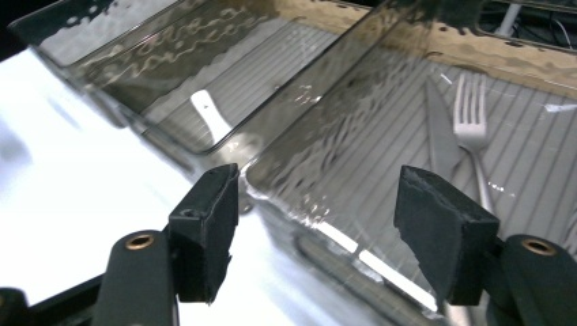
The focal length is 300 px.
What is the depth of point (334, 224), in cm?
20.7
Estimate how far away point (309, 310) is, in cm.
17.6
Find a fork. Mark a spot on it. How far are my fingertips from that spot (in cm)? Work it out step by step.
Where the fingertips would meet: at (311, 180), depth ≈ 11.2 cm
Fork: at (470, 114), depth ≈ 24.4 cm
Forward = object depth - fingertip depth = 24.4 - 11.2 = 13.2 cm
Right of the fingertips ≈ 14.2 cm
Down from the fingertips ≈ -4.6 cm
Distance = √(forward² + right² + down²) = √(13.2² + 14.2² + (-4.6)²) = 19.9 cm
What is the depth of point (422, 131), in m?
0.242
